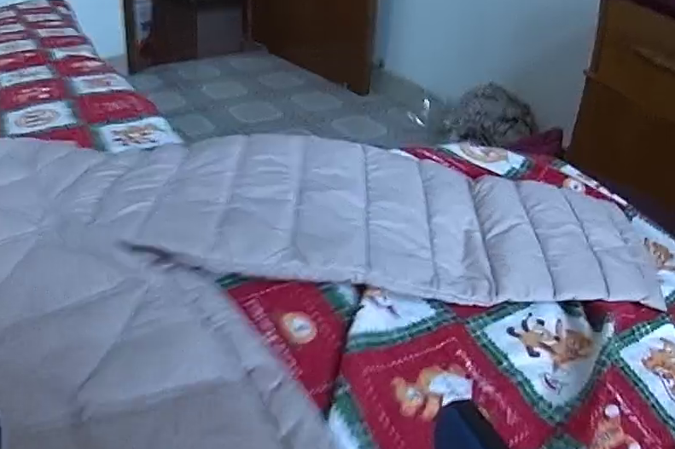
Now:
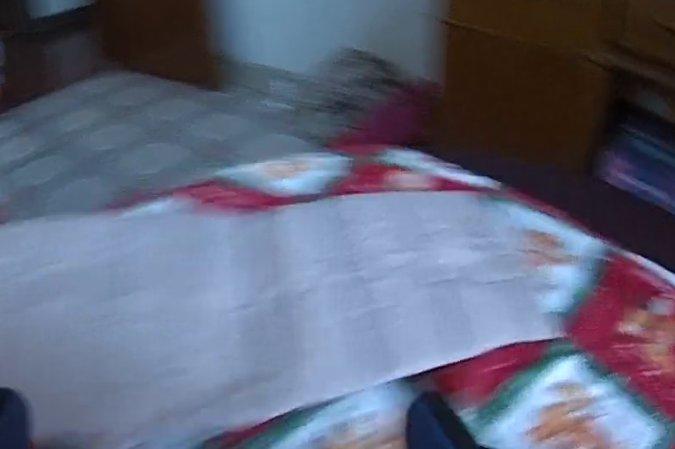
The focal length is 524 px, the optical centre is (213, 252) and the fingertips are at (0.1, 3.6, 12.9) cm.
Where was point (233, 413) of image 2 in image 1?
[464, 296]
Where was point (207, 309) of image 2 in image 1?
[441, 226]
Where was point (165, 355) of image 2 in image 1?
[415, 248]
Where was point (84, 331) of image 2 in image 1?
[358, 220]
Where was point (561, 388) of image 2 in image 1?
[664, 342]
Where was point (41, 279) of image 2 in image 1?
[315, 176]
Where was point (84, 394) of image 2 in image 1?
[362, 260]
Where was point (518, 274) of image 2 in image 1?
[646, 262]
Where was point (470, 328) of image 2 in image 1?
[613, 284]
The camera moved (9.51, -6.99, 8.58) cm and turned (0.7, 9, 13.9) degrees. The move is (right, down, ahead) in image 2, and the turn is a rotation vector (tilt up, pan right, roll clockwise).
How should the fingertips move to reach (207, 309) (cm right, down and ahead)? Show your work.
Same point in image 1: (441, 226)
Lens distortion: too large to triangulate
Depth by eye ≈ 25.0 cm
Right of the camera = (x - centre x) * depth / focal length = (207 - 213) * 25.0 / 524 = -0.3 cm
Down from the camera = (y - centre y) * depth / focal length = (309 - 252) * 25.0 / 524 = 2.7 cm
Offset = (right, down, depth) - fingertips = (-0.3, 2.7, 25.0) - (0.1, 3.6, 12.9) = (-0.4, -0.9, 12.1) cm
Between the fingers? no
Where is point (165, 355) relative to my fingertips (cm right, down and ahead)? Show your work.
Same point in image 1: (415, 248)
Lens distortion: too large to triangulate
Depth by eye ≈ 23.1 cm
Right of the camera ≈ -2.2 cm
Down from the camera ≈ 4.7 cm
Offset = (right, down, depth) - fingertips = (-2.2, 4.7, 23.1) - (0.1, 3.6, 12.9) = (-2.3, 1.1, 10.2) cm
Between the fingers? no
